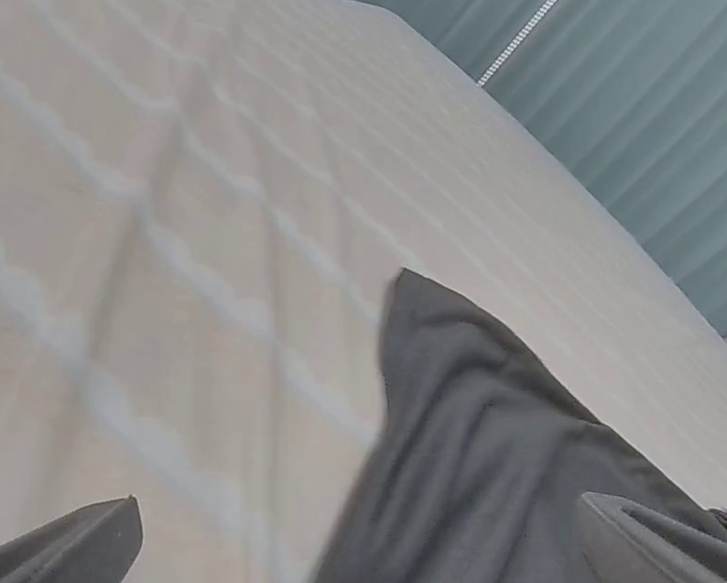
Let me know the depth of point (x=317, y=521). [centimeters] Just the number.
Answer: 17.2
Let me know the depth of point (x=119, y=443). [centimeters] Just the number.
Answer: 14.5
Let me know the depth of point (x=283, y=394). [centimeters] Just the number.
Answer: 20.0
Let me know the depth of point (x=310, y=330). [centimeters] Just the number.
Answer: 23.4
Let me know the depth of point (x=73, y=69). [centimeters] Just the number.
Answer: 23.8
